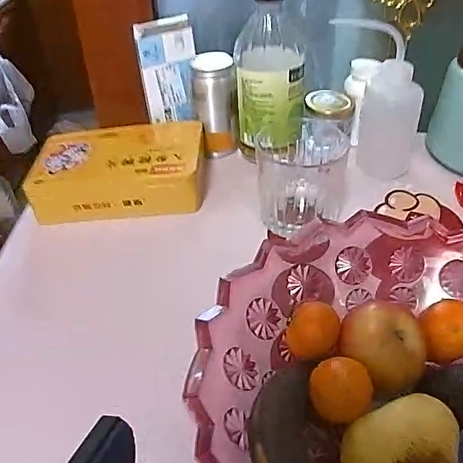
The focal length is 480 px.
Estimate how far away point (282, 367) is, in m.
0.328
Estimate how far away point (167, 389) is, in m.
0.339
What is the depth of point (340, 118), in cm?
48.5
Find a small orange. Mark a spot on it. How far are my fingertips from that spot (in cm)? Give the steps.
Where the fingertips would meet: at (289, 422), depth ≈ 13.1 cm
Small orange: at (342, 389), depth ≈ 27.3 cm
Ahead = object depth − fingertip depth = 27.3 − 13.1 = 14.2 cm
Right of the fingertips ≈ 3.1 cm
Down from the fingertips ≈ 1.8 cm
Distance = √(ahead² + right² + down²) = √(14.2² + 3.1² + 1.8²) = 14.6 cm
